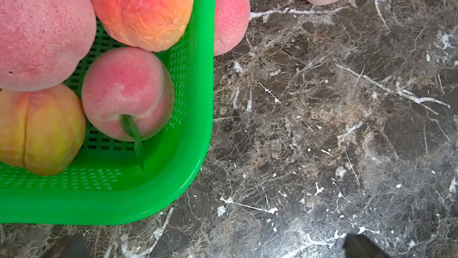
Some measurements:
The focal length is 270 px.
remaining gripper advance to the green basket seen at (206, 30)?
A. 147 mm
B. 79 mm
A
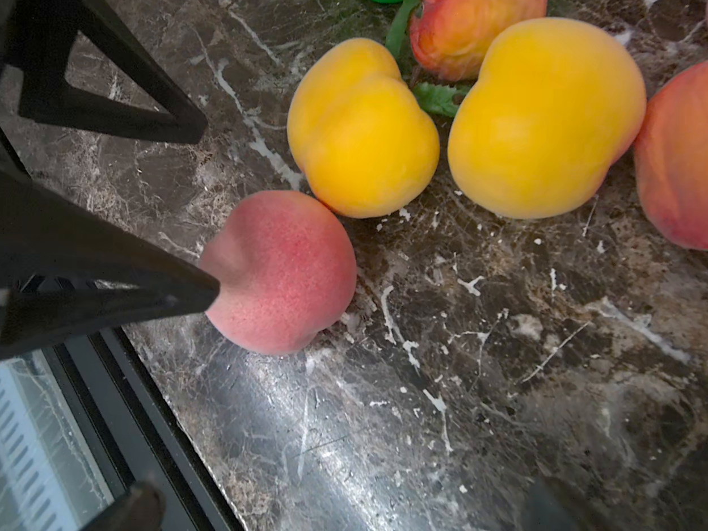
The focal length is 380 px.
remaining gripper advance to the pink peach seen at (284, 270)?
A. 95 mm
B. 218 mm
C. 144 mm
A
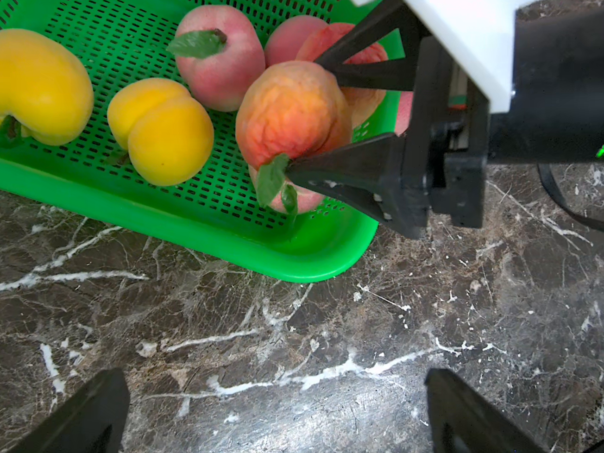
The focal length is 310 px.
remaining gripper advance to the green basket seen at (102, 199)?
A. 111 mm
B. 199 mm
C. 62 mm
A
